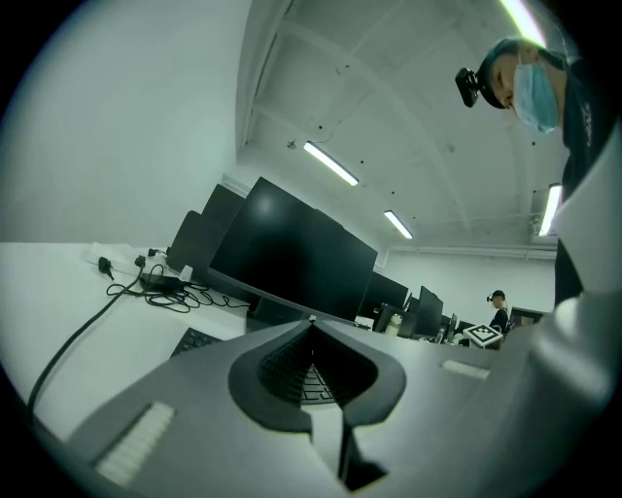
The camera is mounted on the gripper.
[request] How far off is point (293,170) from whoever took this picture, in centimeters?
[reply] The camera sees point (293,170) at a depth of 347.4 cm.
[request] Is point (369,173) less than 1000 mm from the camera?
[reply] nope
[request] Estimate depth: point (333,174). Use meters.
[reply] In this image, the depth of point (333,174) is roughly 3.331 m.
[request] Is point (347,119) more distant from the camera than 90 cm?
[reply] yep
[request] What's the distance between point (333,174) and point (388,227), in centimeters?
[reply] The estimated distance from point (388,227) to point (333,174) is 242.6 cm.
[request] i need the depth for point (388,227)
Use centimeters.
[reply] From the viewpoint of this photo, point (388,227) is 433.3 cm away.
